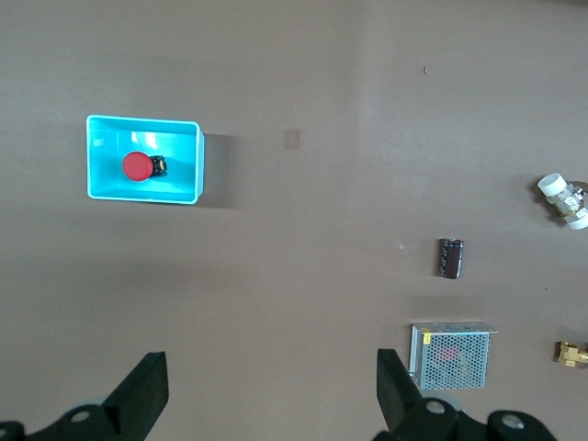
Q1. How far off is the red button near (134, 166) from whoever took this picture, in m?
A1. roughly 0.455 m

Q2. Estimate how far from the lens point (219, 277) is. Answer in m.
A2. roughly 0.563 m

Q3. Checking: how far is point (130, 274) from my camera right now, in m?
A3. roughly 0.553 m

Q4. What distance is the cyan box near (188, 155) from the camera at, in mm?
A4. roughly 535 mm

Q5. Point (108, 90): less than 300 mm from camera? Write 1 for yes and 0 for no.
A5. 0

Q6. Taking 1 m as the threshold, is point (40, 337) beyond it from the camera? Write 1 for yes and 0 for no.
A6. 0

